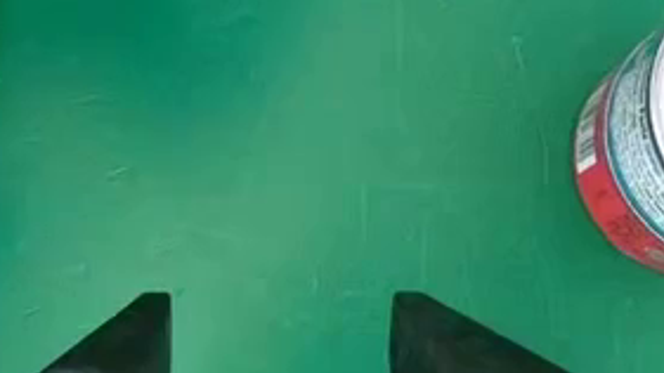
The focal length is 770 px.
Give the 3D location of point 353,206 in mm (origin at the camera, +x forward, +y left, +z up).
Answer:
(281, -6, -7)

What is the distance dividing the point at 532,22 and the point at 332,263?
115mm

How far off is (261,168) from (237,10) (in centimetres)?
6.3

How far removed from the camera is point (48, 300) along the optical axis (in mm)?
268

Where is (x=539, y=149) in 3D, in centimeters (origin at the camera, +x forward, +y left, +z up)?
(28.8, -7.2, 1.3)

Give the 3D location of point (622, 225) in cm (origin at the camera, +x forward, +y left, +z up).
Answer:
(26.2, -9.0, -1.3)

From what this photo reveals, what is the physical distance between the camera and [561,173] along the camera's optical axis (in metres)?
0.29

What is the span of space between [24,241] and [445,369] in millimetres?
223

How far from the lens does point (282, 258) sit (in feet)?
0.91

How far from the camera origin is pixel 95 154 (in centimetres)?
27.9

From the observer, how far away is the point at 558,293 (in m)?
0.28

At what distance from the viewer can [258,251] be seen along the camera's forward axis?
27.6 cm

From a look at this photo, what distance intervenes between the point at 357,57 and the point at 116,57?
0.09 metres

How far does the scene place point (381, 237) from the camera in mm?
280

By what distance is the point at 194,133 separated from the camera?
28.3 cm

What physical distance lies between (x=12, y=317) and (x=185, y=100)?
104 millimetres

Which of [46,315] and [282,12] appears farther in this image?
[282,12]

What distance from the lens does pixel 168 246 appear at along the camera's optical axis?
27.4 centimetres

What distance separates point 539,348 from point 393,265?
5.6 centimetres
